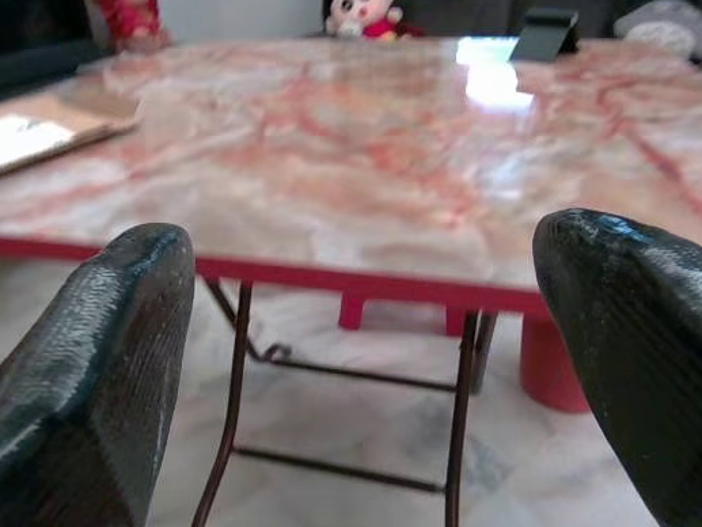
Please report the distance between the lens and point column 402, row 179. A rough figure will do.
0.42 meters.
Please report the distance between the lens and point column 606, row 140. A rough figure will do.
0.50 meters.
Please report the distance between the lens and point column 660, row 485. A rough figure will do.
0.07 meters.
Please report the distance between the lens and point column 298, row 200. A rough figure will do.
0.39 meters.
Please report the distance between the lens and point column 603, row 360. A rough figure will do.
0.08 meters.
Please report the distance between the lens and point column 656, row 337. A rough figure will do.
0.07 meters.
